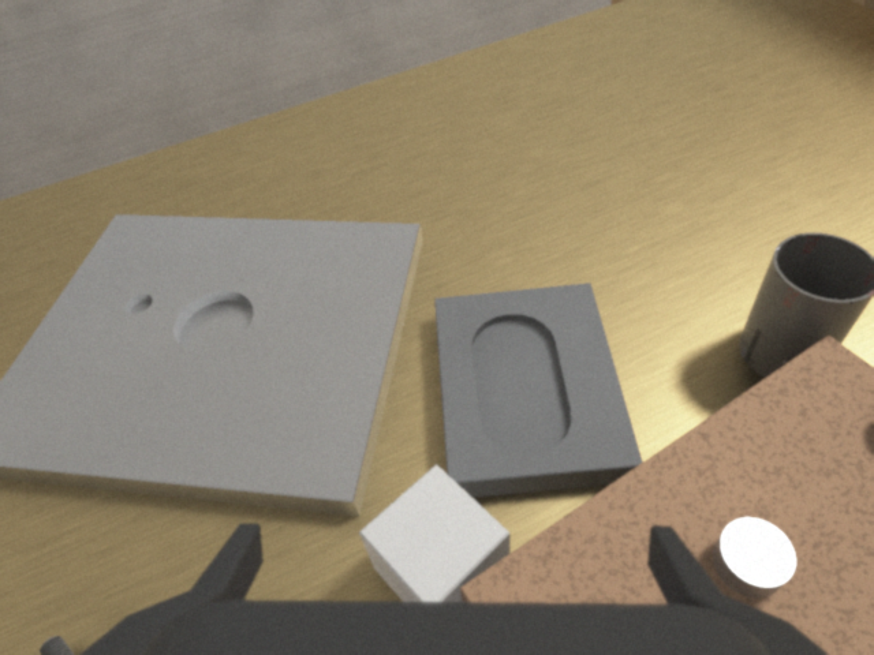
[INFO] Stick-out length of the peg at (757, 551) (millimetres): 10 mm
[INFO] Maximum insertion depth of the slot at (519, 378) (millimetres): 5 mm
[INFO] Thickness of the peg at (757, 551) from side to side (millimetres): 21 mm
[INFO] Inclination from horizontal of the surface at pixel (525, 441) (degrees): 0°
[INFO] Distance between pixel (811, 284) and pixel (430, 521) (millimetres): 202 mm
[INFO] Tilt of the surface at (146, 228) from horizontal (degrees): 0°
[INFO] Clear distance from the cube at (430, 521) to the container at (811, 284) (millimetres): 146 mm
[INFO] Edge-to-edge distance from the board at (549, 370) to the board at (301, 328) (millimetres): 16 mm
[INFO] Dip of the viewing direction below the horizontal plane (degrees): 50°
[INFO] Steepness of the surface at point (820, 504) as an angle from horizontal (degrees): 0°
